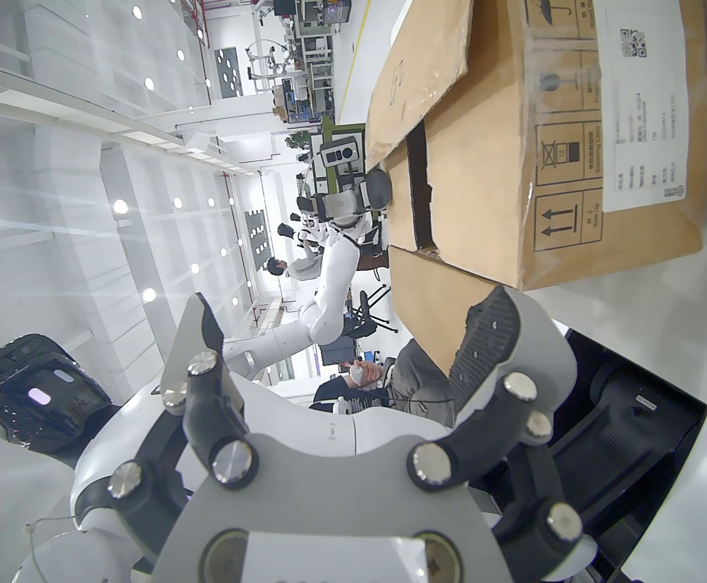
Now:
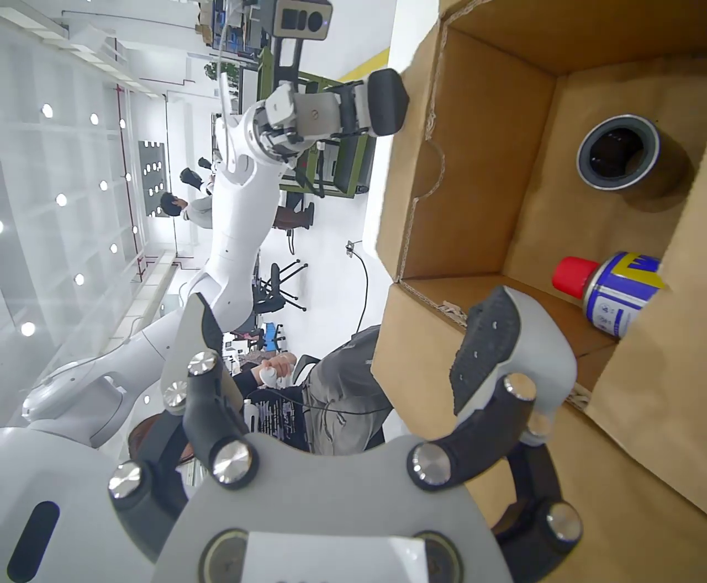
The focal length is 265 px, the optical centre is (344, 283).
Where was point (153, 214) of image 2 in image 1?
[261, 269]
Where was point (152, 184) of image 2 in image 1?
[258, 244]
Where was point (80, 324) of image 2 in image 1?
hidden
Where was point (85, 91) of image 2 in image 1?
[202, 182]
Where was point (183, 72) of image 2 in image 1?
[269, 148]
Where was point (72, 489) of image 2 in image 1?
hidden
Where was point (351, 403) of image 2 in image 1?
[429, 391]
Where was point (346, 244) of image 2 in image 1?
hidden
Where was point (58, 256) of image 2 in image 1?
hidden
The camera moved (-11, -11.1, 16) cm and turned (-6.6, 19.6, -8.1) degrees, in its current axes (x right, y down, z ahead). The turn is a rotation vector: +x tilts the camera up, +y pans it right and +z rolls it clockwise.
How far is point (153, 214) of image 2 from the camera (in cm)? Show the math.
Same point in image 1: (261, 269)
Lens distortion: small
Corrected for the turn = (261, 269) rotated by (6.6, -19.6, 8.1) degrees = (148, 211)
Parallax in x = 148 - 153 = -5 px, too small to triangulate
Estimated depth: about 550.4 cm
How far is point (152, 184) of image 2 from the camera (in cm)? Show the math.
Same point in image 1: (258, 244)
Lens distortion: small
Corrected for the turn = (258, 244) rotated by (6.6, -19.6, 8.1) degrees = (147, 179)
Parallax in x = 147 - 152 = -5 px, too small to triangulate
Estimated depth: about 540.4 cm
